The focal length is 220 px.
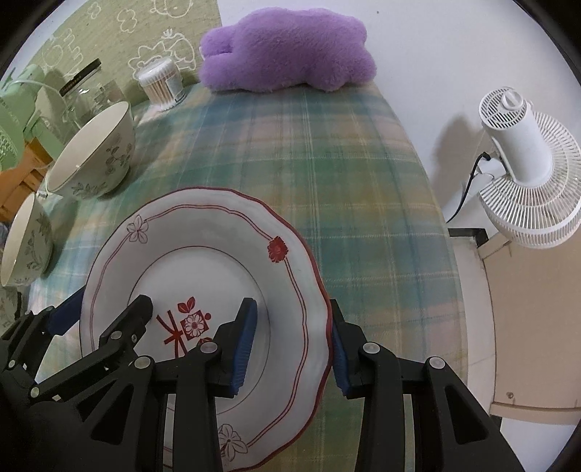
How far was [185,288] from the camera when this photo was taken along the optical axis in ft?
0.445

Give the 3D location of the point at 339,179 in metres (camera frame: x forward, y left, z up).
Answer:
(0.171, -0.041, 0.056)

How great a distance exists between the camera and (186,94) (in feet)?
0.855

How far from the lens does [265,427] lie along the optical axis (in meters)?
0.085

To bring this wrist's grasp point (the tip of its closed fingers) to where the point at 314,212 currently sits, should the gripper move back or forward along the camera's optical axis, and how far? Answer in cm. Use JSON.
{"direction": "forward", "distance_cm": 3.1}

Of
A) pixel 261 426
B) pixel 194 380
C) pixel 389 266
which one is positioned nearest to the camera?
pixel 194 380

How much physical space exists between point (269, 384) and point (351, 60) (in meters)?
0.320

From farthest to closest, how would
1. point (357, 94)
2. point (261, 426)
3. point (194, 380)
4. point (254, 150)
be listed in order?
point (357, 94) > point (254, 150) > point (261, 426) > point (194, 380)

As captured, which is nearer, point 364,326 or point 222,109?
point 364,326

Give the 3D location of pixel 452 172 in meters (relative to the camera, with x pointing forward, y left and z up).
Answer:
(0.483, -0.466, 0.216)

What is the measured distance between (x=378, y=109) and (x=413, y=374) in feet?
0.858

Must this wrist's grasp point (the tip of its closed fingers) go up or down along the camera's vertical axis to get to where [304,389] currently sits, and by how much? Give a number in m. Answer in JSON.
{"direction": "down", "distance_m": 0.027}

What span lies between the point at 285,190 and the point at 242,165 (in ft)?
0.164

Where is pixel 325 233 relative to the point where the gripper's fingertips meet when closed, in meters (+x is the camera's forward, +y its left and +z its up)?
(0.024, -0.024, 0.047)

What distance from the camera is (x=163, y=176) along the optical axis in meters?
0.189

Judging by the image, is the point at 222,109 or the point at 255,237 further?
the point at 222,109

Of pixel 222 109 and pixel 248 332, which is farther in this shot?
pixel 222 109

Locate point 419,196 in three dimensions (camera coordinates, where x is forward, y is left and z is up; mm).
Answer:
(160, -109, 43)

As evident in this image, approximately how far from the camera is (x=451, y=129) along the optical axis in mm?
351

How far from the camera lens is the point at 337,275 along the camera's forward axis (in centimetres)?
14.2

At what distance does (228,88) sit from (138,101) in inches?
8.63

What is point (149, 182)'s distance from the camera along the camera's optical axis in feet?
0.620

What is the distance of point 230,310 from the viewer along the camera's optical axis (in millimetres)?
128

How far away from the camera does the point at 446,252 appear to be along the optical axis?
0.462ft

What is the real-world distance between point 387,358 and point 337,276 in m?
0.075

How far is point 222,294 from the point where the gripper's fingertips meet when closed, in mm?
43

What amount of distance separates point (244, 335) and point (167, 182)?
169mm
